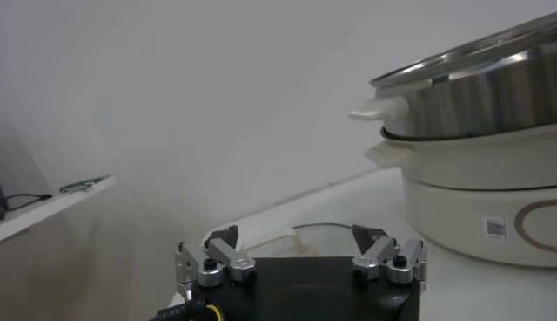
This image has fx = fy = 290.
**Question:** For the steamer at 475,131 and the spot at 36,292, whose distance to the camera is larger?
**Answer:** My answer is the spot at 36,292.

**Question:** Give me the direct distance from the spot at 85,191 to the steamer at 475,131.
**Answer:** I'd say 57.9 centimetres.

**Question:** What is the Euclidean distance between the spot at 36,292 and the spot at 329,112?
**Answer:** roughly 92.6 centimetres

**Question:** Depth reading at the spot at 104,173?
**Answer:** Close to 70.4 centimetres.

**Question:** Need depth of the spot at 27,113 from the camera.
**Answer:** About 67.2 centimetres.

**Question:** How far off is the spot at 365,200 from whoever took this picture?
**Answer:** Somewhere near 56.1 centimetres.

**Question:** which one closer to camera, the spot at 84,258 or the spot at 85,191?
**Answer:** The spot at 85,191 is closest.

